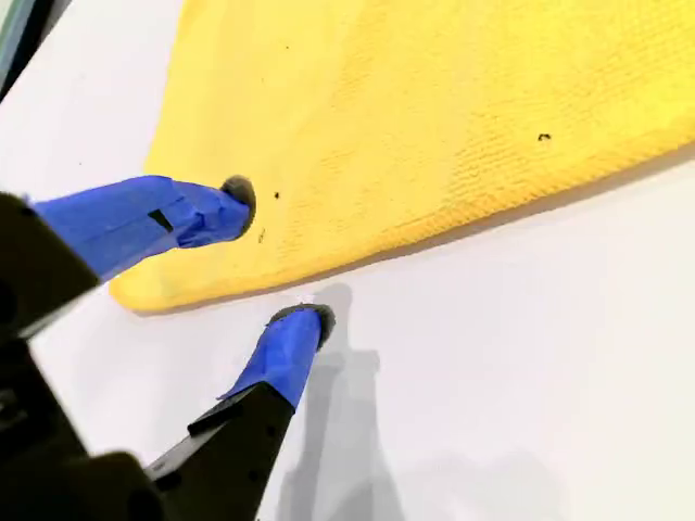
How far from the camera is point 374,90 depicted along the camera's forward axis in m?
0.215

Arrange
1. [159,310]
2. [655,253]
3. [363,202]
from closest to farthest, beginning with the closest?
[655,253], [363,202], [159,310]

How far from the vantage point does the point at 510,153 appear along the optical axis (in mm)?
157

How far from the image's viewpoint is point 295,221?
22.2 centimetres

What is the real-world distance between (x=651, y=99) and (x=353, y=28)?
0.481 ft

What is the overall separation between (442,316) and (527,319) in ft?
0.094

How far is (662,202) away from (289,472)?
6.06 inches

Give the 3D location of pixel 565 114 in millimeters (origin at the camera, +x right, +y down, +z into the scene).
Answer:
(65, -44, 150)

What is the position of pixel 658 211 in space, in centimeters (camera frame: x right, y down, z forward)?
(8.1, -1.3, 13.0)

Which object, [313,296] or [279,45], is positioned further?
[279,45]

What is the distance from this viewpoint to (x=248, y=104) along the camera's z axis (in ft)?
0.940

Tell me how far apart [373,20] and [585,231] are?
14.7cm

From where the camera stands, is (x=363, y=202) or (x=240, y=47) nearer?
(x=363, y=202)

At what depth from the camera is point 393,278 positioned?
0.599 ft

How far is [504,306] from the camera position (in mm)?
151

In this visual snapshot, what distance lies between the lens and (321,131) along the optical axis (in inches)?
9.06

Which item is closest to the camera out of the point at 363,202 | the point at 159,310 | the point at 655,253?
the point at 655,253

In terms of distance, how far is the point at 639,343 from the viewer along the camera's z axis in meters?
0.125

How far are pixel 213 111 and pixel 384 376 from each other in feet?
0.724

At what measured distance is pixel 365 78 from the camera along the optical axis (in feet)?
0.726

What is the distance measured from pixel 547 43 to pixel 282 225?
128mm

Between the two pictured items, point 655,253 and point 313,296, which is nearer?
point 655,253

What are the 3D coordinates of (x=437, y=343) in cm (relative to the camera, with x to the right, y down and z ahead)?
(2.8, 2.8, 16.3)
